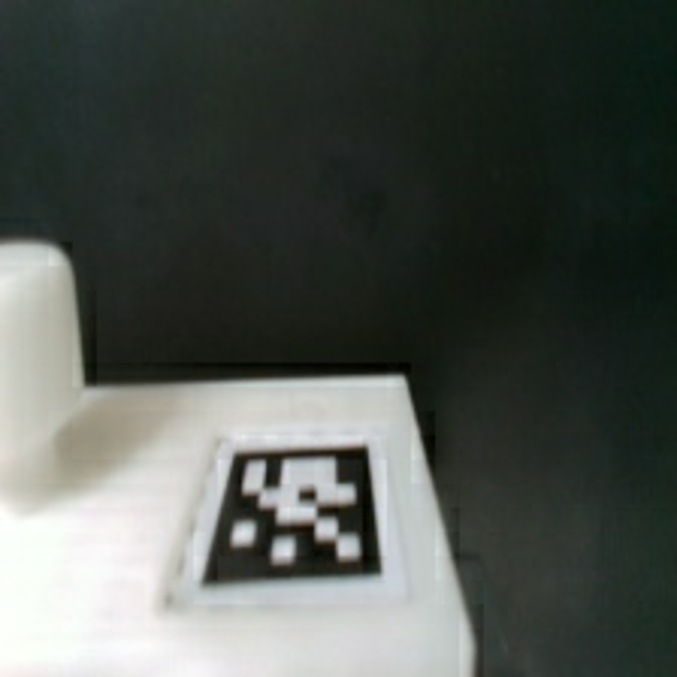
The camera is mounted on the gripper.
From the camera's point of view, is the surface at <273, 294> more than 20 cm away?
no
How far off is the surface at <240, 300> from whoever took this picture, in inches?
around 3.7 in
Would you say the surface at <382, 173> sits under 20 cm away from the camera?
yes
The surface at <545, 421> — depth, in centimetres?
around 9.8 cm
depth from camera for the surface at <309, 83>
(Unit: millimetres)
around 89 mm
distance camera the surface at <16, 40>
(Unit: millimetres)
around 88 mm
